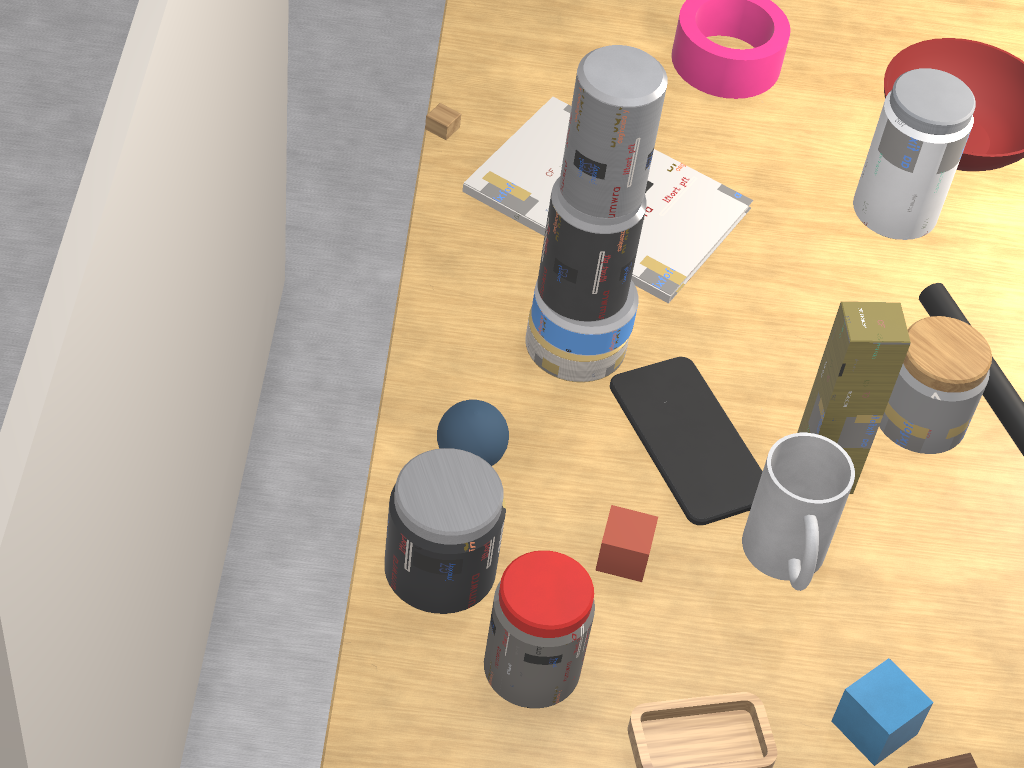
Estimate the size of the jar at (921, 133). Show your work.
Real size ≈ 15.5 cm
Opposite edges: (887, 237), (942, 71)
Apparent size = sqrt((942 - 887)^2 + (237 - 71)^2) = 175 px
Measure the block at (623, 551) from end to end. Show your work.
Real size ≈ 5.0 cm
Opposite edges: (618, 575), (634, 511)
Apparent size = sqrt((634 - 618)^2 + (575 - 511)^2) = 66 px
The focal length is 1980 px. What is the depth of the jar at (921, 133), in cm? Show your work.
Depth = focal length * real size / apparent size = 1980 * 15.5 / 175 = 175.4 cm
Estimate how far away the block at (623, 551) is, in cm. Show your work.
Depth = focal length * real size / apparent size = 1980 * 5.0 / 66 = 150.0 cm
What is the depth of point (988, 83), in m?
1.89
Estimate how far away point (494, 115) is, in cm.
183.3
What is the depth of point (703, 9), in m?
1.90
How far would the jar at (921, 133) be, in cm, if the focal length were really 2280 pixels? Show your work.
Depth = focal length * real size / apparent size = 2280 * 15.5 / 175 = 201.9 cm
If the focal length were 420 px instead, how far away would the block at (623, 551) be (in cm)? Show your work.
Depth = focal length * real size / apparent size = 420 * 5.0 / 66 = 31.8 cm
